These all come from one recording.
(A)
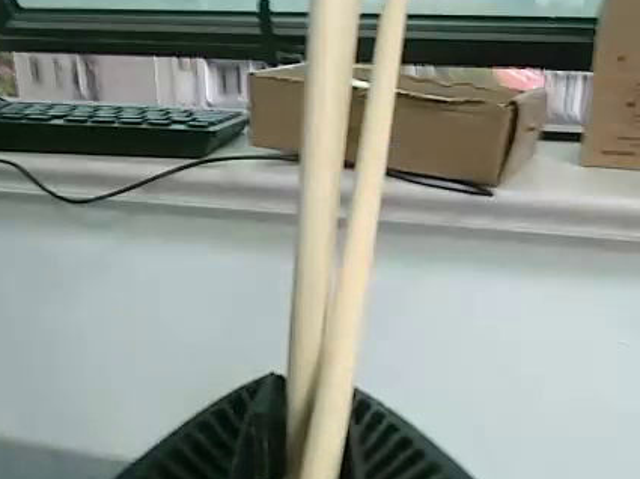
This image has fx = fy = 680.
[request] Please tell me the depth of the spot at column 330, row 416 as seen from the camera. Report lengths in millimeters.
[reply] 117
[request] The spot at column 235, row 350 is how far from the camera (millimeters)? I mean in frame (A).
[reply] 524
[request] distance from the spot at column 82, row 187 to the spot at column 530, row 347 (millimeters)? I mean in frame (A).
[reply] 334
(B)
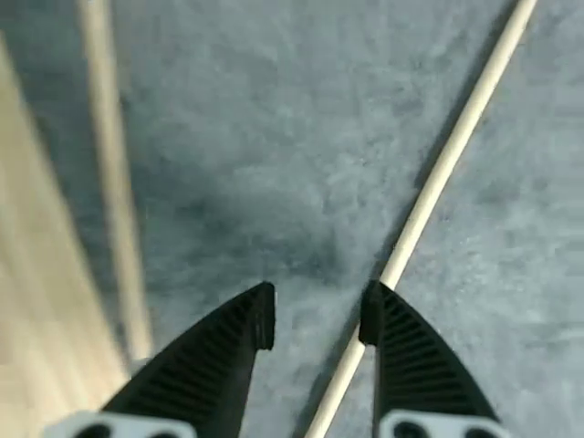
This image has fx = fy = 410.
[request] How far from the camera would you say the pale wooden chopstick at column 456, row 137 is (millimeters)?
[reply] 136
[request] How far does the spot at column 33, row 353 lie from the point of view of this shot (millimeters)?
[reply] 133
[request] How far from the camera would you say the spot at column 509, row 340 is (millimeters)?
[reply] 144
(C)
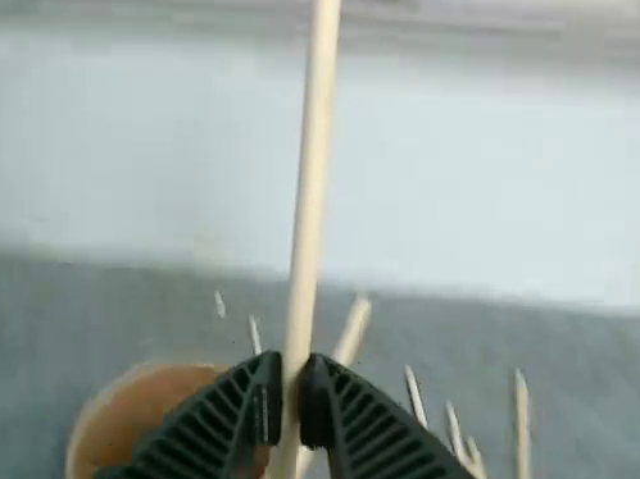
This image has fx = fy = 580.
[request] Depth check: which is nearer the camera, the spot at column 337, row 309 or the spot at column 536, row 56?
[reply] spot at column 536, row 56
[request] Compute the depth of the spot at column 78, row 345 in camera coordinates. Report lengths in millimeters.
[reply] 481
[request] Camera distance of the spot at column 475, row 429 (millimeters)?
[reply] 421
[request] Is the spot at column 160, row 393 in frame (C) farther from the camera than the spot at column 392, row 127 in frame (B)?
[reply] Yes.
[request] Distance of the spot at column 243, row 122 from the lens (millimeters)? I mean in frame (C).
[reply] 465
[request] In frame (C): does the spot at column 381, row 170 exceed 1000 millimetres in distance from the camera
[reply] No.
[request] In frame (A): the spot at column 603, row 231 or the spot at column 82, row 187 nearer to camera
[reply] spot at column 603, row 231
